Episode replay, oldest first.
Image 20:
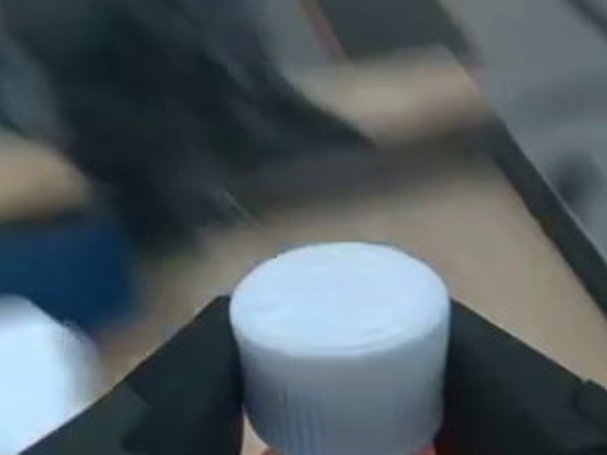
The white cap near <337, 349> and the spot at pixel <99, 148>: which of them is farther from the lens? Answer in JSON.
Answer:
{"answer": "spot at pixel <99, 148>"}
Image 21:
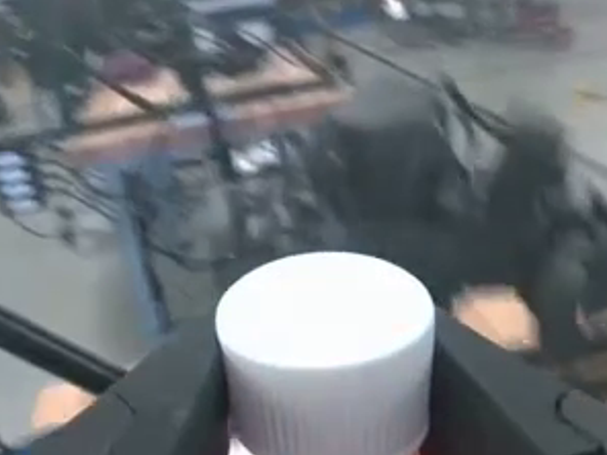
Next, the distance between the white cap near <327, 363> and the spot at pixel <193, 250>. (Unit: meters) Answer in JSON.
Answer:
{"answer_m": 2.221}
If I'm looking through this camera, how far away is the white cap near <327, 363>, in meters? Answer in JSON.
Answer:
{"answer_m": 0.081}
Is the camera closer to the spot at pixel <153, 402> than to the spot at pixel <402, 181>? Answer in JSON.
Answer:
{"answer": true}
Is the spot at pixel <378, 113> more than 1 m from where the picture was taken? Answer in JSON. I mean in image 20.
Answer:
{"answer": false}
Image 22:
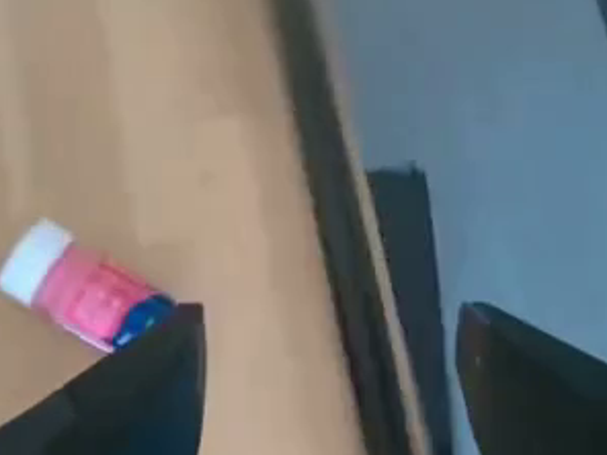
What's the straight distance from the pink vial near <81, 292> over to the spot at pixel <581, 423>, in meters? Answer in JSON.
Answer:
{"answer_m": 0.252}
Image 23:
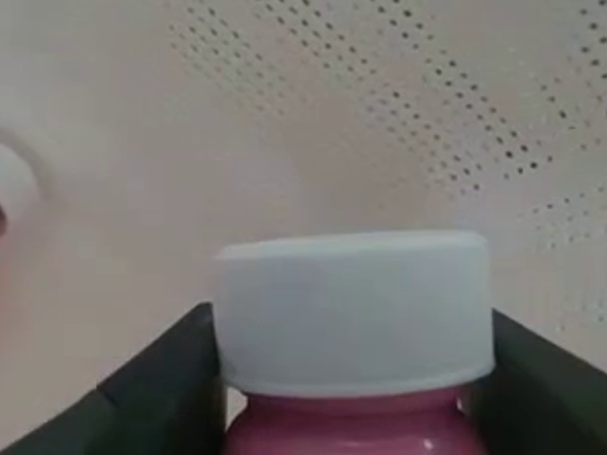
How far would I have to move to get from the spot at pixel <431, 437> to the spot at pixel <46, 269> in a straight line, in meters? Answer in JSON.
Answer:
{"answer_m": 0.184}
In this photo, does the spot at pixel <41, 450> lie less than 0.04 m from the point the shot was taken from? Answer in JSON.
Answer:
{"answer": false}
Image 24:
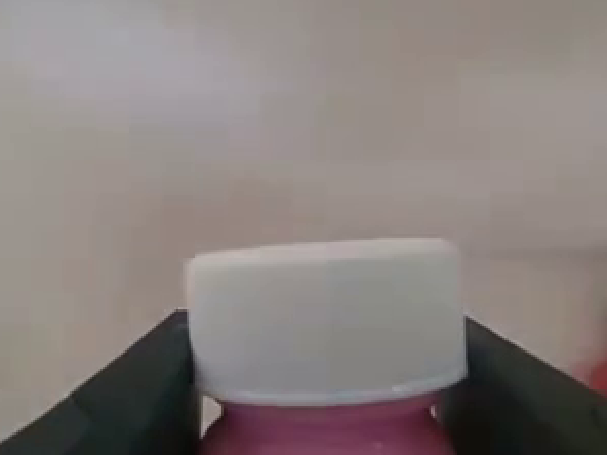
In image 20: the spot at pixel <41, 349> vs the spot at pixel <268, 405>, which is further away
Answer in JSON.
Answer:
{"answer": "spot at pixel <41, 349>"}
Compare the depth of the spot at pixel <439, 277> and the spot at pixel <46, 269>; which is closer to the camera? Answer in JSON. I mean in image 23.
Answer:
{"answer": "spot at pixel <439, 277>"}
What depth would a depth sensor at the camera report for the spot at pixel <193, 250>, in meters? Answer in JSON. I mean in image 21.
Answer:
{"answer_m": 2.268}
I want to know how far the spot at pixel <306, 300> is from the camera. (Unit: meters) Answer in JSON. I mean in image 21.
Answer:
{"answer_m": 0.094}
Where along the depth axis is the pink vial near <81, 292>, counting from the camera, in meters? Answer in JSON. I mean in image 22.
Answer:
{"answer_m": 0.287}
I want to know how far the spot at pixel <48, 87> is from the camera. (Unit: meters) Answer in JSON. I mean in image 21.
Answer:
{"answer_m": 2.234}
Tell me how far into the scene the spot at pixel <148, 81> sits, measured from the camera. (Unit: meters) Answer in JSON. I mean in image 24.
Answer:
{"answer_m": 0.316}
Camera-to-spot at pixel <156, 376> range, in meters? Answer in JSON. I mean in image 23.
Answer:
{"answer_m": 0.079}
